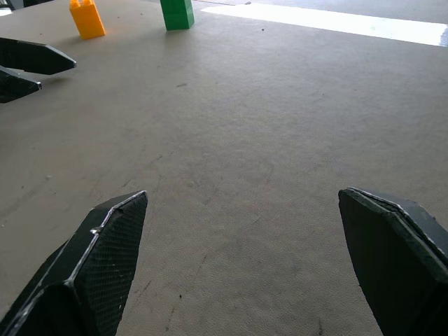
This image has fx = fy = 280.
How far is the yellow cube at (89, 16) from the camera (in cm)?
36.6
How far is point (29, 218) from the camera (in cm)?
15.6
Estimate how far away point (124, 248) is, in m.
0.079
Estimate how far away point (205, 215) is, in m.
0.141
